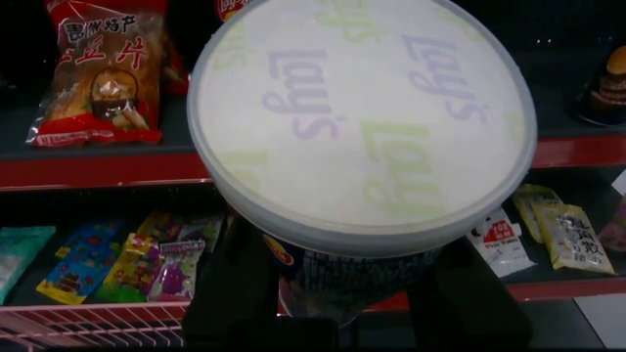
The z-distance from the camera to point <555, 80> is 0.533 m.
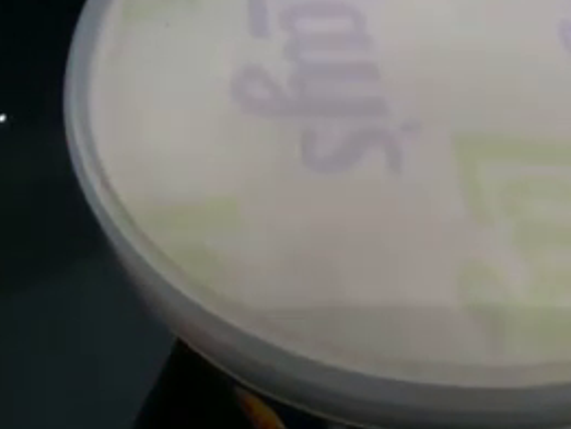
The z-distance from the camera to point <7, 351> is 0.352 m.
